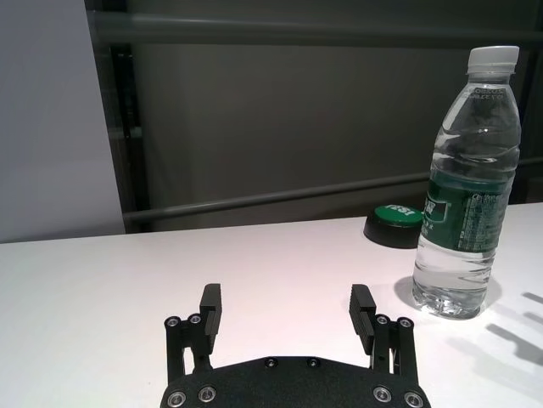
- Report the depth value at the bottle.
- 25.6 centimeters
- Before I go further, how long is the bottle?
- 22.5 centimeters
